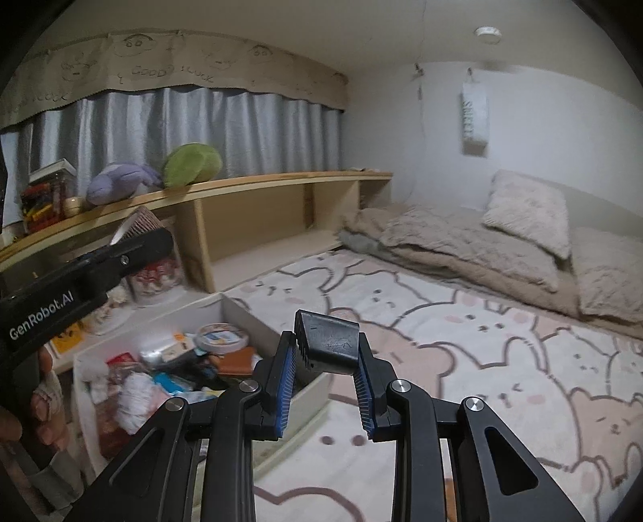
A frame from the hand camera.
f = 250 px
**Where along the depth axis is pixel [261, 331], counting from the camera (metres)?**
Depth: 0.368 m.

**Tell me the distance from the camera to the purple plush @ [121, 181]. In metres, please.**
About 0.318 m from the camera.

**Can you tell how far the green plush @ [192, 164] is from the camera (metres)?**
Its depth is about 0.441 m.

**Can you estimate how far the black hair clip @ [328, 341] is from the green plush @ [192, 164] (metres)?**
About 0.519 m, straight-line.

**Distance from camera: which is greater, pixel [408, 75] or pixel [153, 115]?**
Pixel [408, 75] lies farther out.

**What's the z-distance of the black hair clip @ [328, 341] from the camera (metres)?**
It's roughly 0.101 m from the lens.

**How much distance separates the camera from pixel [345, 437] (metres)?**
Looks like 0.303 m.

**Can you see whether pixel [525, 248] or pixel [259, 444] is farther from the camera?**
Pixel [525, 248] lies farther out.

